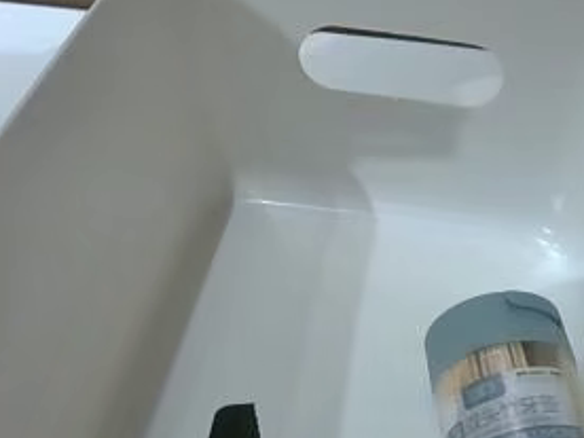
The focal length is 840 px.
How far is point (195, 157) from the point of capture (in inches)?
13.88

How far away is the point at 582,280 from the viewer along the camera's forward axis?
1.092ft

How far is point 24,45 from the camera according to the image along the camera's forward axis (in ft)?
1.511

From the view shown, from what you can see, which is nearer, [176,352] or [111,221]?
[111,221]

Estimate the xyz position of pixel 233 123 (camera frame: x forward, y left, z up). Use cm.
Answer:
(35.5, 2.4, 4.0)

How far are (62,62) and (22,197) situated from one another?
0.145 ft

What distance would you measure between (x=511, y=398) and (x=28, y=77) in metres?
0.305

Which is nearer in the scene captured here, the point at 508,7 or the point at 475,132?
the point at 508,7

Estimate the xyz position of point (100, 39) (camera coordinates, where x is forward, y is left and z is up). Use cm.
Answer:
(28.0, 6.2, 5.9)

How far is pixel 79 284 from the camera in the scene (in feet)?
0.919

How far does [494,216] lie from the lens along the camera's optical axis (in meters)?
0.354

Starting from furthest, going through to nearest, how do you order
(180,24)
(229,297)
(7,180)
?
1. (229,297)
2. (180,24)
3. (7,180)

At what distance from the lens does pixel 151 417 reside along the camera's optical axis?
307 mm

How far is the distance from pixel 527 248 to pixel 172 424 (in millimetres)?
159

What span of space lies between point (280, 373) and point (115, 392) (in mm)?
58

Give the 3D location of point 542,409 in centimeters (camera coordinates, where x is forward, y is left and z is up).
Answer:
(24.5, -7.5, -5.7)

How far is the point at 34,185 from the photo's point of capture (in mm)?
252

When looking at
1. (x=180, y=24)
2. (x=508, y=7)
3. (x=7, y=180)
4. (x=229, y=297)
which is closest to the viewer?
(x=7, y=180)

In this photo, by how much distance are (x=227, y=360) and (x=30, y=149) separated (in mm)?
116

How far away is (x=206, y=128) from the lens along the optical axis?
0.351m

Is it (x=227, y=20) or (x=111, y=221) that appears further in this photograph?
(x=227, y=20)

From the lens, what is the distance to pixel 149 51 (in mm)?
307

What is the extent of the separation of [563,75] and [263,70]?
0.118 m
